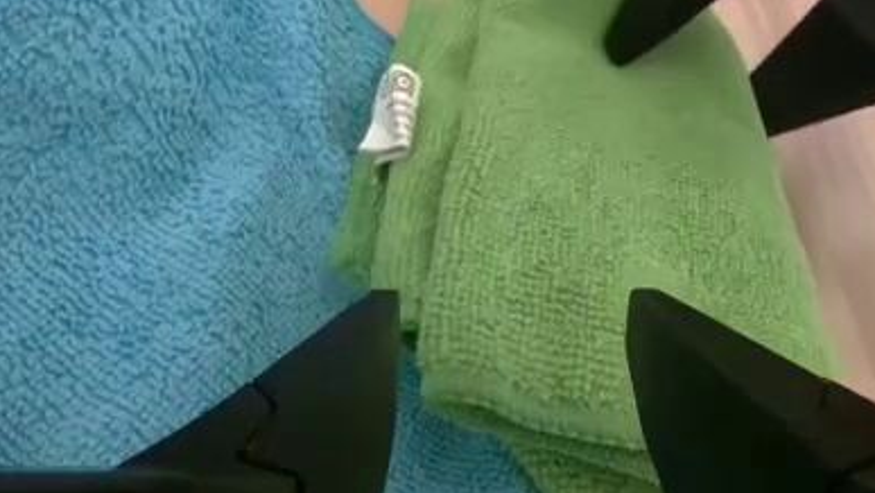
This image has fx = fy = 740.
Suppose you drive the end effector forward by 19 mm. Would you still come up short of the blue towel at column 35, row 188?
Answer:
Yes
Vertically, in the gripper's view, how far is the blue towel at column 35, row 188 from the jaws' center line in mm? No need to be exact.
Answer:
up: 9
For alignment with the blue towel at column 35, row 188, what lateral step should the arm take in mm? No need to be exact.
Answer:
left: 88
